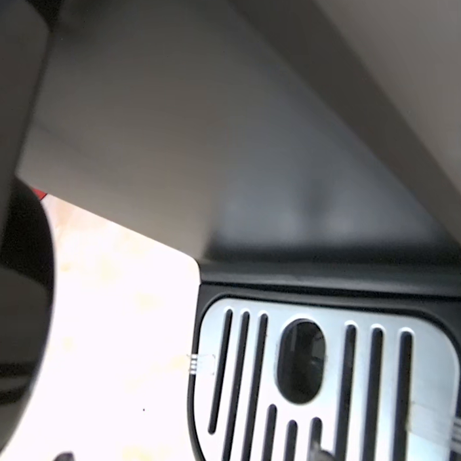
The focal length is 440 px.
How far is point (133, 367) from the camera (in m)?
0.26
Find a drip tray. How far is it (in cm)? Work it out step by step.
Pixel: (305, 374)
Edges: (189, 409), (409, 432)
Span in pixels = √((409 − 189)² + (432 − 409)²) = 221 px
True span ≈ 8.5 cm
Distance = focal length × true span ÷ span in pixels = 440 × 8.5 ÷ 221 = 16.9 cm
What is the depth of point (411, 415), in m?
0.14
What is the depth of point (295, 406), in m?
0.16
